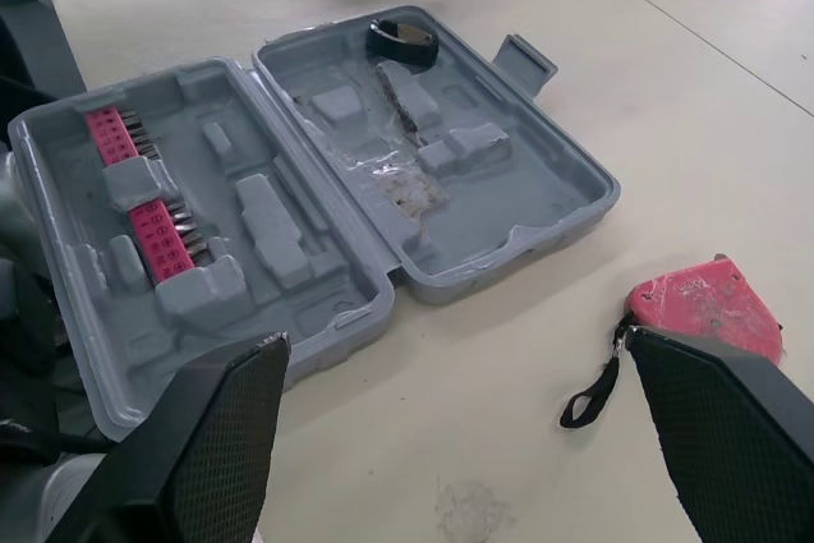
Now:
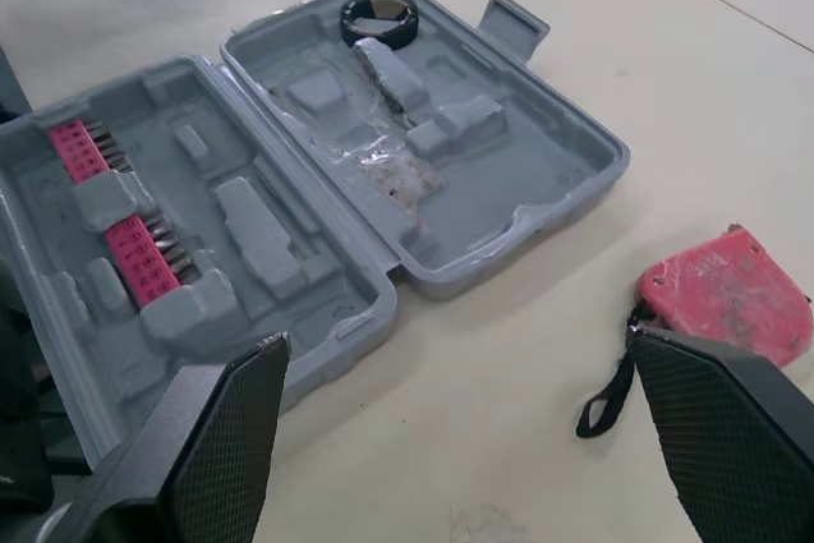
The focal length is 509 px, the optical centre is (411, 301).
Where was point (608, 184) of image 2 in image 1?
[599, 214]
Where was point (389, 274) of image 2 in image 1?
[389, 274]
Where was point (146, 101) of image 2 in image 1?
[178, 97]
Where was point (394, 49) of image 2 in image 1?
[413, 73]
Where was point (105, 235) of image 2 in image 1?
[129, 215]
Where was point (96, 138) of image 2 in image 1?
[129, 126]
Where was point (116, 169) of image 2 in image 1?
[145, 156]
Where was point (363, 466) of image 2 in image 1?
[349, 449]
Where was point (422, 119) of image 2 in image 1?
[433, 139]
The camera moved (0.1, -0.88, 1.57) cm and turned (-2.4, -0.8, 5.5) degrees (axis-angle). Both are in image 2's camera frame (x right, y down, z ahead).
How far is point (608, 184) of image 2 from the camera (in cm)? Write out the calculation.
Same point in image 1: (599, 214)
Lens distortion: small
Corrected for the turn = (599, 214) rotated by (2.4, 0.8, -5.5) degrees = (598, 173)
Shift in y = 173 - 184 = -11 px
Pixels from centre = 173 - 301 = -128 px
Depth = (focal length * move down - pixels from centre * move ahead) / shift = (509 * (-0.88) - (-128) * 1.57) / (-11) = (-447.92 - (-200.96)) / (-11) = -246.96 / (-11) = 22.5 cm
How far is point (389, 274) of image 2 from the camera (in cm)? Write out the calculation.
Same point in image 1: (389, 274)
Lens distortion: small
Corrected for the turn = (389, 274) rotated by (2.4, 0.8, -5.5) degrees = (393, 255)
Shift in y = 255 - 274 = -19 px
Pixels from centre = 255 - 301 = -46 px
Depth = (focal length * move down - pixels from centre * move ahead) / shift = (509 * (-0.88) - (-46) * 1.57) / (-19) = (-447.92 - (-72.22)) / (-19) = -375.7 / (-19) = 19.8 cm
